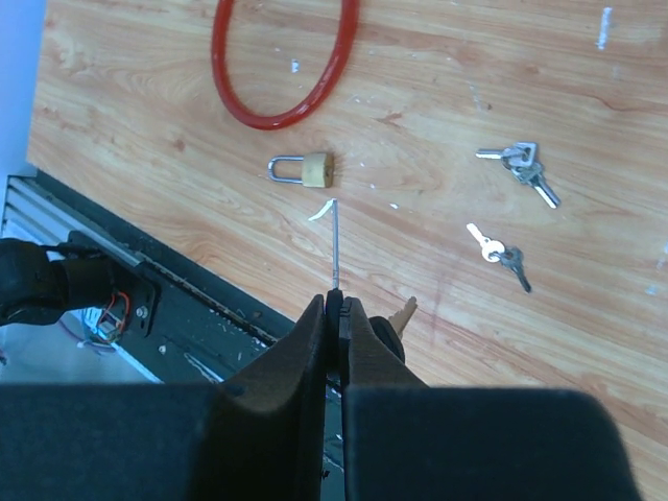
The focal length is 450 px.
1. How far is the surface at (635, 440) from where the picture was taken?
0.280m
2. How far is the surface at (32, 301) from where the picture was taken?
0.477m
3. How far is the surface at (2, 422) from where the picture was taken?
0.034m
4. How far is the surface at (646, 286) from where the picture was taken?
0.272m
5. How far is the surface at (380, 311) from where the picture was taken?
0.380m
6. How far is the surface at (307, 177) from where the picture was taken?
0.399m
